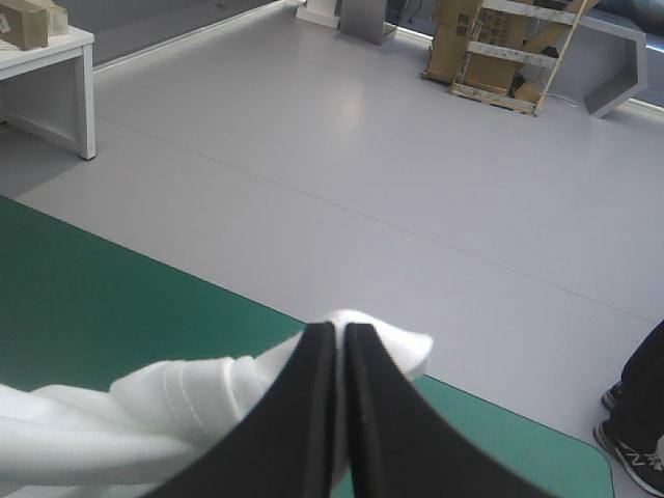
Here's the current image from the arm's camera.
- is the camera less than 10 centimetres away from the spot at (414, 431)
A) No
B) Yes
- B
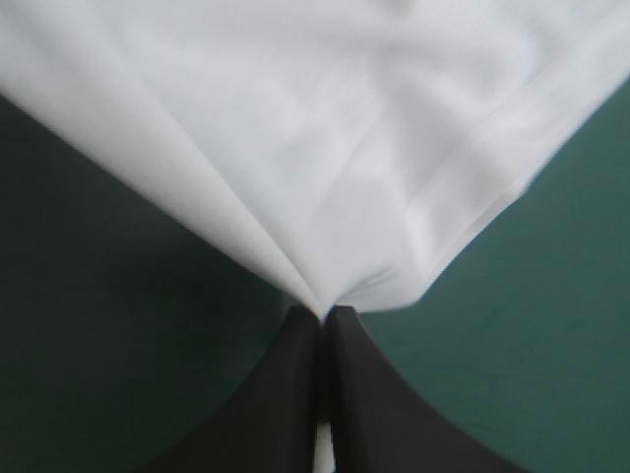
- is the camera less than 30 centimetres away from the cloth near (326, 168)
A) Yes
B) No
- A
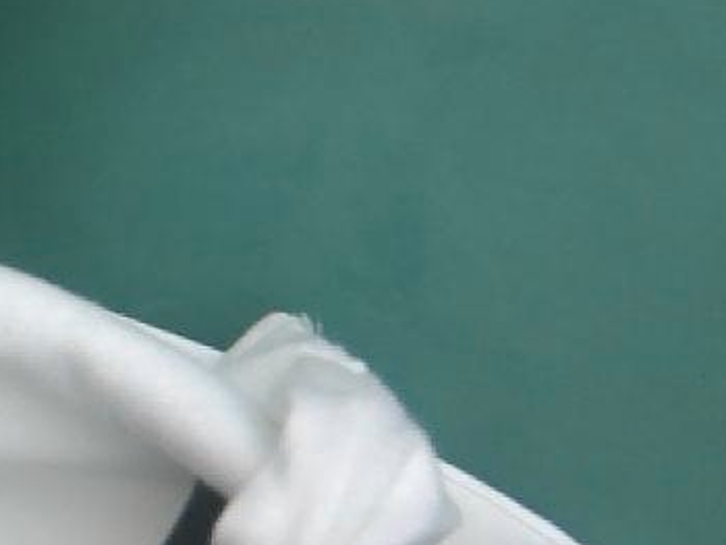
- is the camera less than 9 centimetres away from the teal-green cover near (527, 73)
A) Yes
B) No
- B
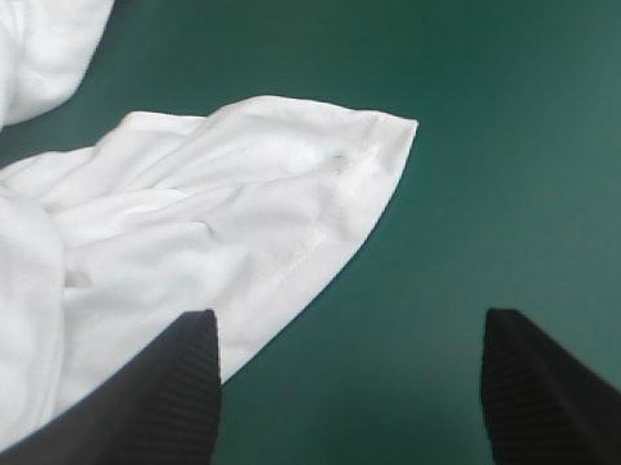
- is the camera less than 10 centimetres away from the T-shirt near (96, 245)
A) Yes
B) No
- B
